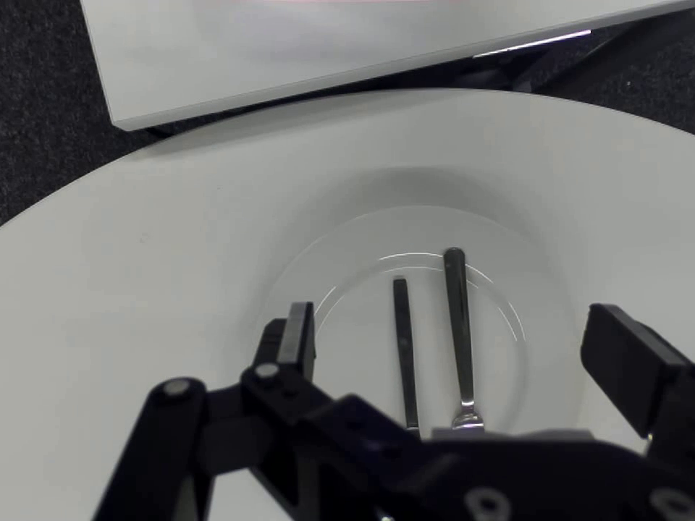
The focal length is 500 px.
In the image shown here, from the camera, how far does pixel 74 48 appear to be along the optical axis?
1.08 m

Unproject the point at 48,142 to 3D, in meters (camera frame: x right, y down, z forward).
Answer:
(-0.656, -0.259, 1.091)

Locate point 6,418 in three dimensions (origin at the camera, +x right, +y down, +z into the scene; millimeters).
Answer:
(-266, 123, 387)

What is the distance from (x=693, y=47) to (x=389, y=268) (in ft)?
3.95

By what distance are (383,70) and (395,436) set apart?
335 millimetres

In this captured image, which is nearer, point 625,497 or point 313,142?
point 625,497

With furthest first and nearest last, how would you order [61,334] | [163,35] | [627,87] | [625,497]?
[627,87] > [61,334] > [163,35] > [625,497]

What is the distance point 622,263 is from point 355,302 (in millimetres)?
218

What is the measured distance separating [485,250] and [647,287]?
5.64 inches

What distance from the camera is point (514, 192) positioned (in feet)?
1.29

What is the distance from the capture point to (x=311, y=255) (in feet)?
1.20

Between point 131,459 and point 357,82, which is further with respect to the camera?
point 357,82

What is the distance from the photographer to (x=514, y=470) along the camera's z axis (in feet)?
0.26

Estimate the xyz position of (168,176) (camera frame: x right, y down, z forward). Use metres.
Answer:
(-0.138, -0.064, 0.382)

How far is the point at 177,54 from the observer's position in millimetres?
362

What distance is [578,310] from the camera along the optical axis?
15.69 inches

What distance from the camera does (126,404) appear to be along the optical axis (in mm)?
390

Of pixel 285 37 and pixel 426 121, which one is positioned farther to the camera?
pixel 426 121

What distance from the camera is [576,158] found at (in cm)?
39.5

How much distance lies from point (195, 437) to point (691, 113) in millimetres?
1408

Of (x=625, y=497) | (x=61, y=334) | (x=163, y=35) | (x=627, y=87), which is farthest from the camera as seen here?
(x=627, y=87)

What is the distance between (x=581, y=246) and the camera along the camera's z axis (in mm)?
397

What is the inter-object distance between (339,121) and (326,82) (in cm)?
3.1
